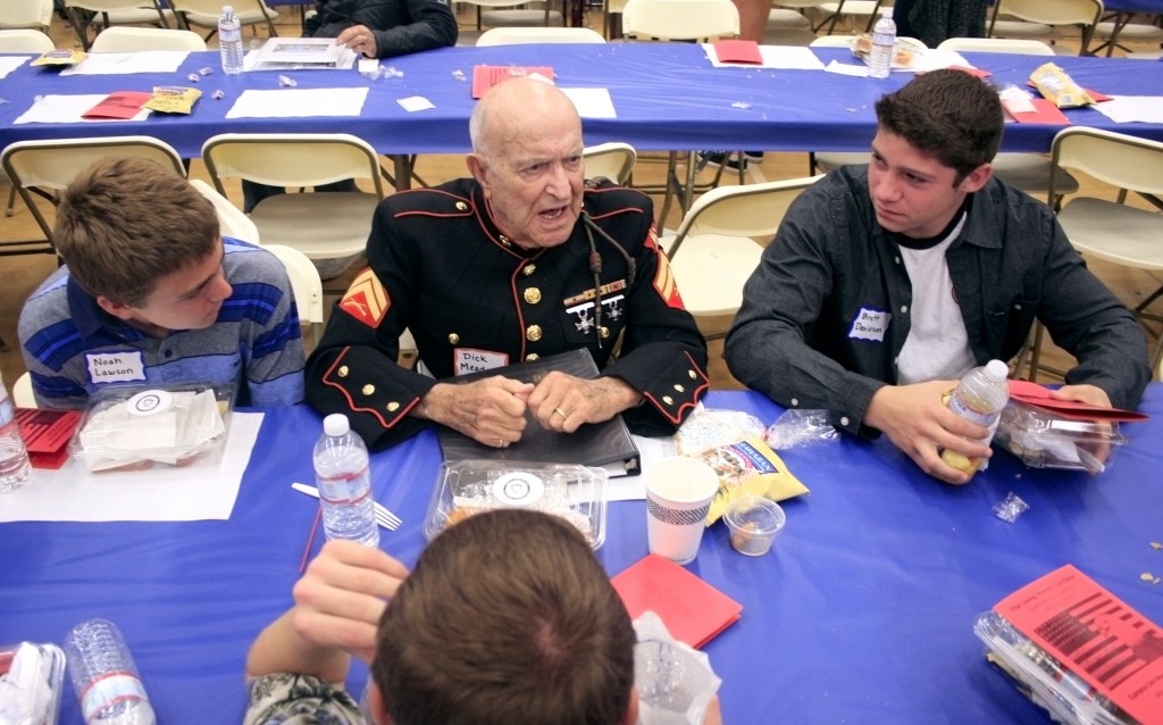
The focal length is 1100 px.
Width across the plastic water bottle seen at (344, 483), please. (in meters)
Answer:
Approximately 0.064 m.
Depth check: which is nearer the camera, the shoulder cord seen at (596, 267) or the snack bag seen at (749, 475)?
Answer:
The snack bag.
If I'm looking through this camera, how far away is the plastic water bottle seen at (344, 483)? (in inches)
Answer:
Approximately 52.1 in.
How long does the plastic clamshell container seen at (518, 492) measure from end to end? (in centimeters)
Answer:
Approximately 22.3 cm.
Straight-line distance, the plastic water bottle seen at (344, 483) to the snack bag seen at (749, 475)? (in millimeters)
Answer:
Approximately 527 mm.
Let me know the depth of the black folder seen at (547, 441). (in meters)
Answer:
Approximately 1.538 m.
